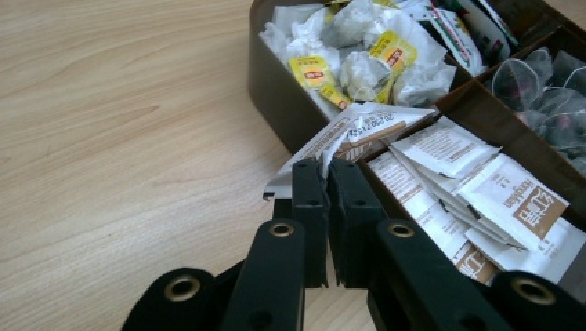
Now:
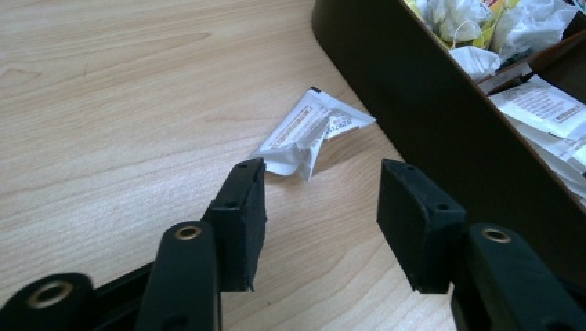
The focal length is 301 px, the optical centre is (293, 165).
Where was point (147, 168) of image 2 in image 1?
[103, 233]
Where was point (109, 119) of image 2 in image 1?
[70, 192]
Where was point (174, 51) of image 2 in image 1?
[126, 126]
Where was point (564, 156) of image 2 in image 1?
[454, 191]
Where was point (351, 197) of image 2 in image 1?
hidden
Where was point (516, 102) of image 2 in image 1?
[418, 146]
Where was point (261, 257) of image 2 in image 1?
hidden
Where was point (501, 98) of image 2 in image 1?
[407, 143]
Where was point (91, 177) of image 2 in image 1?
[54, 245]
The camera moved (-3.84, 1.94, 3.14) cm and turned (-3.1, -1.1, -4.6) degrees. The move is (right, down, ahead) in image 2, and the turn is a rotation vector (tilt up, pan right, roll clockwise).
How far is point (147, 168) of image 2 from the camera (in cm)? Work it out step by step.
In image 1: (103, 233)
Lens distortion: small
With the camera's turn undone = (103, 233) rotated by (3.1, 1.1, 4.6) degrees = (109, 201)
Shift in x = 109 − 147 = -38 px
Pixels from centre = 109 − 293 = -184 px
Depth = (focal length × move right − pixels from centre × move ahead) / shift = (301 × (-3.84) − (-184) × 3.14) / (-38) = (-1155.84 − (-577.76)) / (-38) = -578.08 / (-38) = 15.2 cm
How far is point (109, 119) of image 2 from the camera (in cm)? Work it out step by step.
In image 1: (70, 192)
Lens distortion: small
With the camera's turn undone = (70, 192) rotated by (3.1, 1.1, 4.6) degrees = (78, 158)
Shift in y = 158 − 119 = 39 px
Pixels from centre = 158 − 165 = -7 px
Depth = (focal length × move down − pixels from centre × move ahead) / shift = (301 × 1.94 − (-7) × 3.14) / 39 = (583.94 − (-21.98)) / 39 = 605.92 / 39 = 15.5 cm
